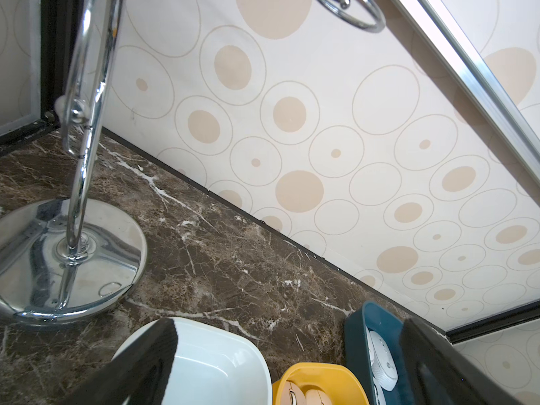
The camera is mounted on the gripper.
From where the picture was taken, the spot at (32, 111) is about 0.400 m away.
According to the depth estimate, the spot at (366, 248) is 0.567 m from the camera.
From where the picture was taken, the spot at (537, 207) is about 0.430 m away.
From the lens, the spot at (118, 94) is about 0.411 m away.
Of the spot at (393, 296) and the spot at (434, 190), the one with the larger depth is the spot at (393, 296).
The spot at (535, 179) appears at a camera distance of 0.372 m.
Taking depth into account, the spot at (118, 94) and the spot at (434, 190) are 0.622 m apart.
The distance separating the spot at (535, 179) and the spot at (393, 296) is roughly 0.444 m.
